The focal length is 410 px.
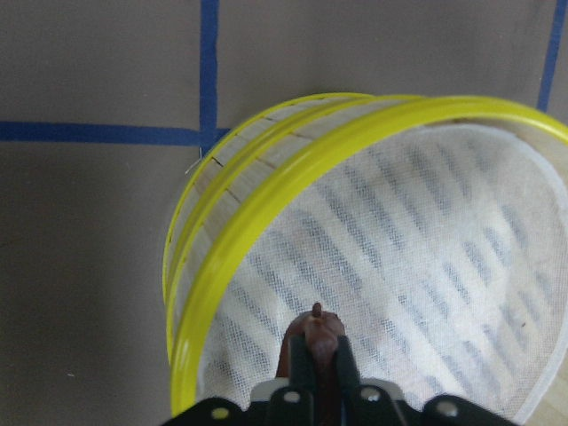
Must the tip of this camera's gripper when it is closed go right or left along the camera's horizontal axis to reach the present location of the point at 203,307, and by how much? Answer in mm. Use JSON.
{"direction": "left", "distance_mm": 41}

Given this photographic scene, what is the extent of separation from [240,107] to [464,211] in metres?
0.136

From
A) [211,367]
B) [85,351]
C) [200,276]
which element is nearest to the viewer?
[200,276]

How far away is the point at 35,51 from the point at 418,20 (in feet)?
0.715

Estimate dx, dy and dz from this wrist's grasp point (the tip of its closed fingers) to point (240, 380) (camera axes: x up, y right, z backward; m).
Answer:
(-0.015, -0.032, -0.019)

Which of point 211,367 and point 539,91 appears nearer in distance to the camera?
point 211,367

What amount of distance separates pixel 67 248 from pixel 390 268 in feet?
0.587

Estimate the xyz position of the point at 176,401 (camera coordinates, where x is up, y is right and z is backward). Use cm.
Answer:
(-7.2, -4.3, -15.7)

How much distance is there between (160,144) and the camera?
23.1cm

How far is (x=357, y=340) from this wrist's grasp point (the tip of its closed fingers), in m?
0.058

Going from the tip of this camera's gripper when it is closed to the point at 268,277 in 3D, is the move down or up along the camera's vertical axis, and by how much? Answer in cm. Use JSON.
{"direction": "up", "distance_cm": 3.0}

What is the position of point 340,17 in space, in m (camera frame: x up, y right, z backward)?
(0.115, 0.031, -0.243)

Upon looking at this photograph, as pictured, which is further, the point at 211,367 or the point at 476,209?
the point at 476,209

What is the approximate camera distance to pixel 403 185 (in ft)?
0.638

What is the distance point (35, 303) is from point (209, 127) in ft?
0.465

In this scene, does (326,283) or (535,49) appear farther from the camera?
(535,49)

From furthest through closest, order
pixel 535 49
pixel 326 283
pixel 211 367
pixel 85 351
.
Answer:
pixel 535 49
pixel 85 351
pixel 326 283
pixel 211 367

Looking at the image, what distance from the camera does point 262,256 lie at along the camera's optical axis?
0.583ft

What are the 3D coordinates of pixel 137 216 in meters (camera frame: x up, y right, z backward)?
(-0.002, -0.087, -0.238)

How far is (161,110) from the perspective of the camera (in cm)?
22.7

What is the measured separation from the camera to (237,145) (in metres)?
0.217

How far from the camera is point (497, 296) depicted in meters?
0.223

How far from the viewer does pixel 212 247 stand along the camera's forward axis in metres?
0.142

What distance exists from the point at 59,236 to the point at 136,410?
127 millimetres

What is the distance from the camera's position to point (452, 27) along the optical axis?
265mm

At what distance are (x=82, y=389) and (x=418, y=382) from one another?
0.202 metres

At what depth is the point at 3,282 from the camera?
0.226 metres
